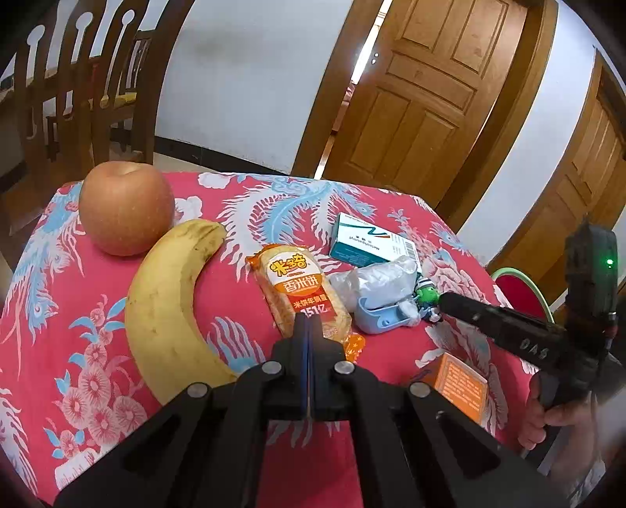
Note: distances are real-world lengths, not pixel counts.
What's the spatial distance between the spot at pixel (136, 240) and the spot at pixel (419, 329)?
Approx. 226 millimetres
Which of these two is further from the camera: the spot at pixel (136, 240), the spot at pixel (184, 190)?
The spot at pixel (184, 190)
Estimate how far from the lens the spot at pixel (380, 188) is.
Approx. 1498 millimetres
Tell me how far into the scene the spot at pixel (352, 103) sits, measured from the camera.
Approx. 1293 millimetres
